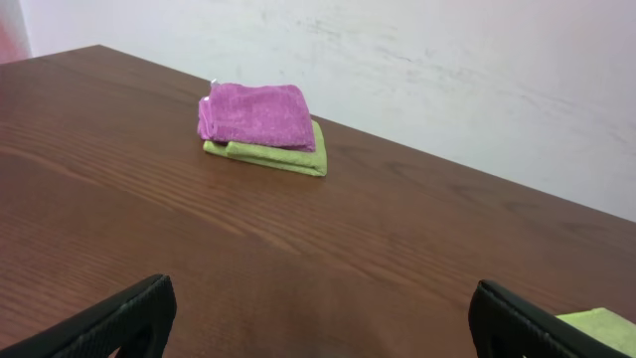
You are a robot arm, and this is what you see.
What translation, sideways and vertical only, points the jaws at the green cloth at x=597, y=322? Approximately 30.8 cm right and 22.6 cm down.
Figure out whether the green towel at x=301, y=162 lies left or right of the hand. That's left.
The green cloth at x=597, y=322: still ahead of the fingertips after they advance 29 cm in the direction they face? Reply YES or NO. NO
how far to the purple cloth at x=248, y=114 from the fingertips 37.8 cm from the fingertips.
